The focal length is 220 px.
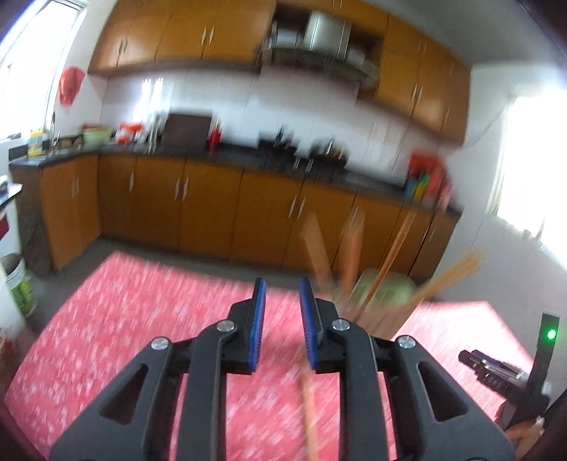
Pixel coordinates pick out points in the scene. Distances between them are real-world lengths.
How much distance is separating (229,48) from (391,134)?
5.267ft

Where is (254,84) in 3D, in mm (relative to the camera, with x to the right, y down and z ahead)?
(-238, -1227, 1511)

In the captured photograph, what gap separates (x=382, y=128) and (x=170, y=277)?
2.058 m

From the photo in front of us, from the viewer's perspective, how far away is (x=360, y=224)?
1.465m

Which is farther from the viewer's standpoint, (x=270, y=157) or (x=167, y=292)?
(x=270, y=157)

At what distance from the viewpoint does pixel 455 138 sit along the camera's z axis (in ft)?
4.698

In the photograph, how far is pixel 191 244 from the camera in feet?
4.644

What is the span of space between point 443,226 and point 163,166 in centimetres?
222.7

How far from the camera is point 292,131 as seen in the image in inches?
66.81

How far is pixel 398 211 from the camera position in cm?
145.5

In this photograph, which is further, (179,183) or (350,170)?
(350,170)

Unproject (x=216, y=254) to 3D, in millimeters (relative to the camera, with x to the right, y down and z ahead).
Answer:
(-460, 158, 1466)

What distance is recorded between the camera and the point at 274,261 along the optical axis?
1526mm

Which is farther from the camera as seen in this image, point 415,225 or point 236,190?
point 415,225

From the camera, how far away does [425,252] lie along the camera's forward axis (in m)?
1.627

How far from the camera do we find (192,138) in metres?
1.571

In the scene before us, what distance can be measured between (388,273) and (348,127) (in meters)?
1.316

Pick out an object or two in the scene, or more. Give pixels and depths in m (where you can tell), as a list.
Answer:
- loose chopstick (310, 411): 0.215 m
- red tablecloth (124, 319): 0.265 m
- perforated utensil holder (385, 298)
